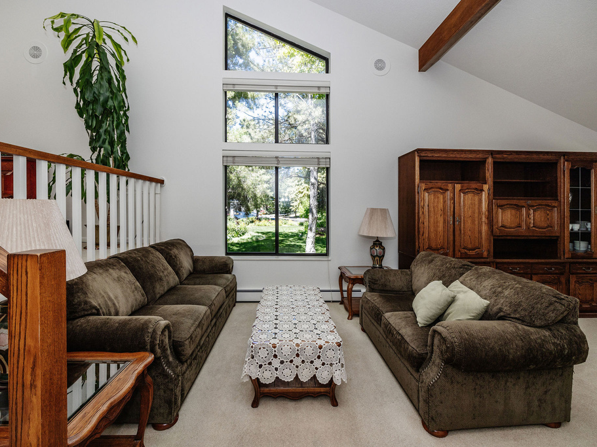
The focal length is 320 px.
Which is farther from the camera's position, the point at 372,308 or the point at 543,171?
the point at 543,171

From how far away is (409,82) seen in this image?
4493 mm

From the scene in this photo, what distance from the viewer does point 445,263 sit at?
2.87 m

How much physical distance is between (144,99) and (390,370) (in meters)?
4.35

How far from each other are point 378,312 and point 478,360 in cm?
107

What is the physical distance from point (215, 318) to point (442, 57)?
4382mm

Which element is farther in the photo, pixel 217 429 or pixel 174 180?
pixel 174 180

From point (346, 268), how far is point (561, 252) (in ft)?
8.70

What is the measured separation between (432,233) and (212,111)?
3.30 m

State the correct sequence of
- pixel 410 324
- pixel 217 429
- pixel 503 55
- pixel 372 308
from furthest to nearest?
pixel 503 55
pixel 372 308
pixel 410 324
pixel 217 429

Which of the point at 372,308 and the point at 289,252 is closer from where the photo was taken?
the point at 372,308

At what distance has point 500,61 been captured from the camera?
4.00 metres

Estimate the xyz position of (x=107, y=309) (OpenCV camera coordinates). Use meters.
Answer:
(-1.25, 0.57, 2.08)

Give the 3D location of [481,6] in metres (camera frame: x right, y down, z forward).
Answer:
(1.71, -2.03, 3.00)

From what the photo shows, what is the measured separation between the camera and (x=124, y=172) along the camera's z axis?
324 centimetres

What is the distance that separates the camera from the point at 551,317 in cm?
182

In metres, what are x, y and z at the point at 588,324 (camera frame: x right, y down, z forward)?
(3.33, 1.17, 3.69)

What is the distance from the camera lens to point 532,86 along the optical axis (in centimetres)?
416

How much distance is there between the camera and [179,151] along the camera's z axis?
4343 millimetres

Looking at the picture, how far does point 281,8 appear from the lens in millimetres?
4363

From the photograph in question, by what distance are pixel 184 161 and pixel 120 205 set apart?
4.32 feet

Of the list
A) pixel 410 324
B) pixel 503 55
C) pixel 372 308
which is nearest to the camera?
pixel 410 324

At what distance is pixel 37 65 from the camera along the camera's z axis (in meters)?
4.19
